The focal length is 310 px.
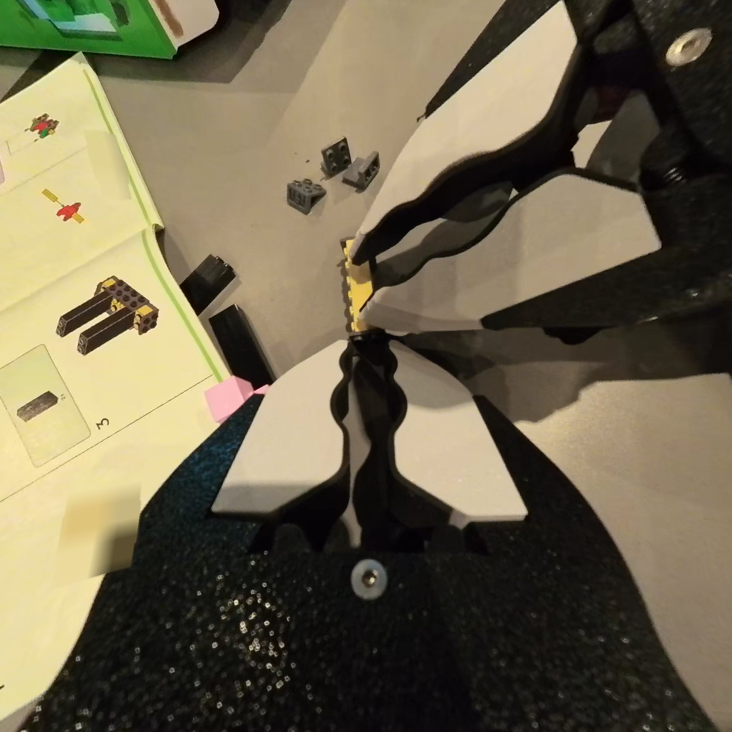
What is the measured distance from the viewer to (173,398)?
0.15 m

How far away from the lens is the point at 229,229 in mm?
182

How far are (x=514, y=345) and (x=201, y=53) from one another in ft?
1.02

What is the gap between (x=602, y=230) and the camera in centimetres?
7.1

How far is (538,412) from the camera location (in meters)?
0.13

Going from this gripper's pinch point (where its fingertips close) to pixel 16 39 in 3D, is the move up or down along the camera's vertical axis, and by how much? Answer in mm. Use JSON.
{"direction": "up", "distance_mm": 265}

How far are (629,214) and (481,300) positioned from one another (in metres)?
0.04

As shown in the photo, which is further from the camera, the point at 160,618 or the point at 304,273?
the point at 304,273

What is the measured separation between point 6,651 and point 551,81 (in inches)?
11.19

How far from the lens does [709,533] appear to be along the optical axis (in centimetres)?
11.2

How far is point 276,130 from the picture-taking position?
19.9 cm

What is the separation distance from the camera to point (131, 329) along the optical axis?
15.6cm

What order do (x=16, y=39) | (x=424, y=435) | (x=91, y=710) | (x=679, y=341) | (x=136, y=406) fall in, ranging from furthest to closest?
(x=16, y=39) > (x=136, y=406) > (x=679, y=341) > (x=424, y=435) > (x=91, y=710)

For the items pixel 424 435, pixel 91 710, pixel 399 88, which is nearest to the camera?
pixel 91 710

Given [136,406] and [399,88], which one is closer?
[136,406]

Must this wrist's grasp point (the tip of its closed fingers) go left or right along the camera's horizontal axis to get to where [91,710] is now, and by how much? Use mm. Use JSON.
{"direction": "left", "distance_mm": 34}

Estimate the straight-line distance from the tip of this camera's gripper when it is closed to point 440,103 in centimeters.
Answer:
9.1

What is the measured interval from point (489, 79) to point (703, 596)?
18.3 cm

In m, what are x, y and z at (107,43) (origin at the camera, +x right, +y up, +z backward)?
(-0.197, 0.246, -0.234)

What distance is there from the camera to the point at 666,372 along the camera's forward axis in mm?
129

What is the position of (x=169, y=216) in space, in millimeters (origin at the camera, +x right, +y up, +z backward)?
(-122, 93, -191)

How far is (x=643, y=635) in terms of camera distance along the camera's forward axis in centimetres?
4.7

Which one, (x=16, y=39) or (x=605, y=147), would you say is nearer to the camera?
(x=605, y=147)

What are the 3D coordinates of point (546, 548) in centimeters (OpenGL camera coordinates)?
(3.4, -3.4, -5.8)

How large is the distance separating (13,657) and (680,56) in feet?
0.94

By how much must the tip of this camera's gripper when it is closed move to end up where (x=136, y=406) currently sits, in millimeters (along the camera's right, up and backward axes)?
(-114, -29, -8)

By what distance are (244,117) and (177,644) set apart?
0.27 m
